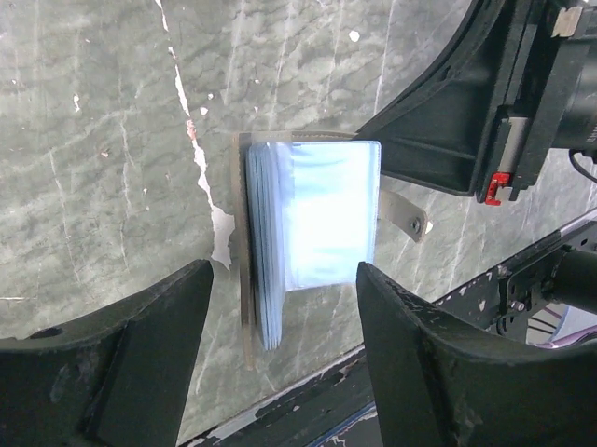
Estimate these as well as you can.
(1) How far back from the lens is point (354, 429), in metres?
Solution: 0.301 m from the camera.
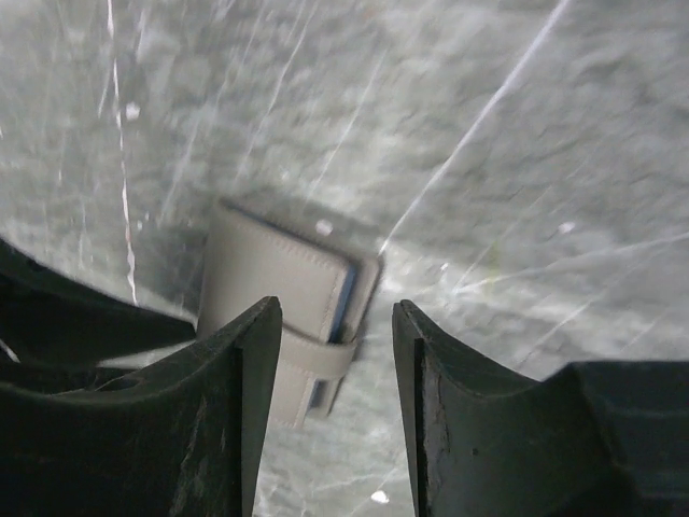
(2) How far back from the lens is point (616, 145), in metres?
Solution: 0.139 m from the camera.
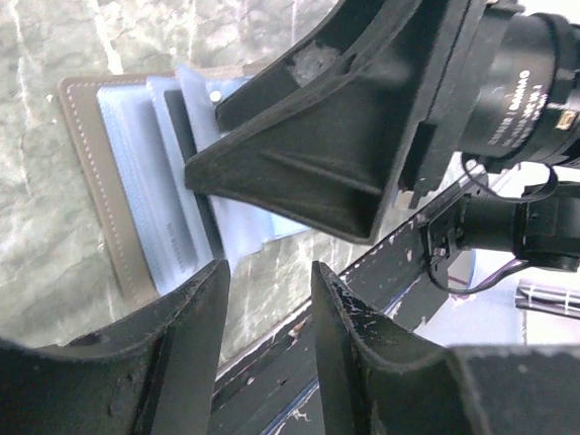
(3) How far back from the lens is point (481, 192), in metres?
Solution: 0.520 m from the camera.
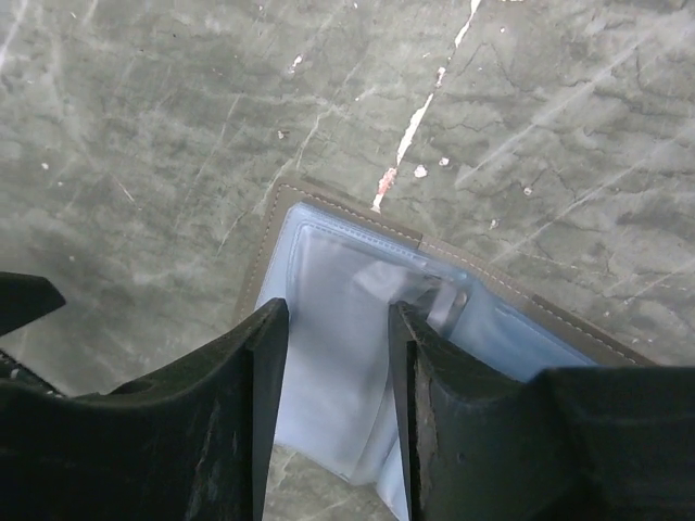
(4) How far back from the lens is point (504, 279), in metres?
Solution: 0.148 m from the camera.
